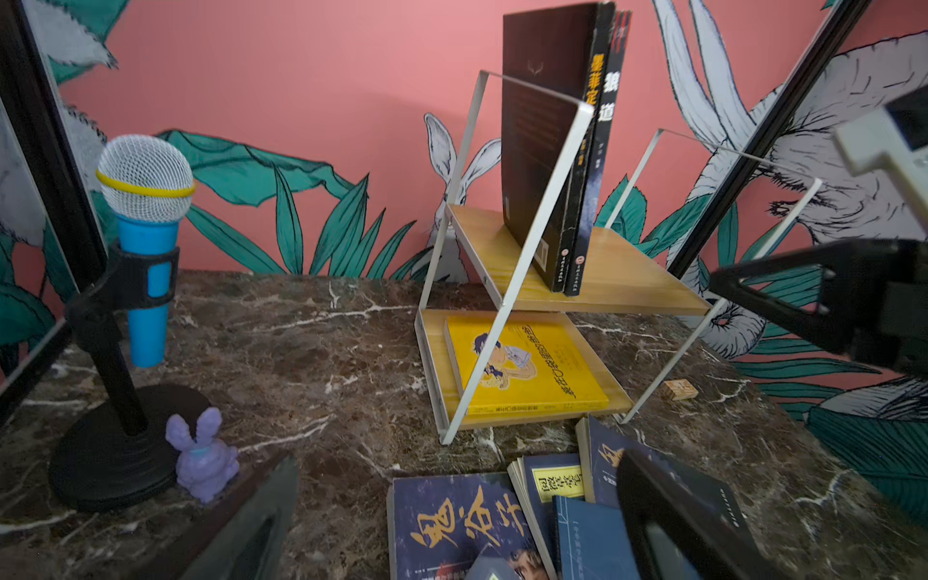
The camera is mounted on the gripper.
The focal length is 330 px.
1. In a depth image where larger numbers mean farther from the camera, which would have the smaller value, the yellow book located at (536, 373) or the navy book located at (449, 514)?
the navy book
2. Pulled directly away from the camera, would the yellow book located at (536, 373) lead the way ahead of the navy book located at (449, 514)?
yes
